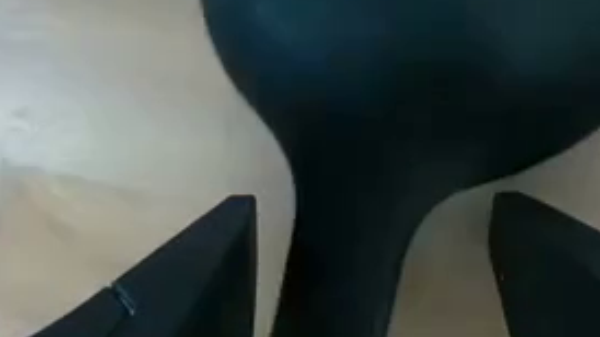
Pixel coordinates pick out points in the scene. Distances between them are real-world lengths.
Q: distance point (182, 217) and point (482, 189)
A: 5.1 centimeters
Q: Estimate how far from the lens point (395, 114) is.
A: 8.9 centimeters
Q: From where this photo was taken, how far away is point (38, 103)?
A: 13.4 centimeters
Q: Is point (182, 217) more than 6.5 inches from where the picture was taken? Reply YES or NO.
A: NO
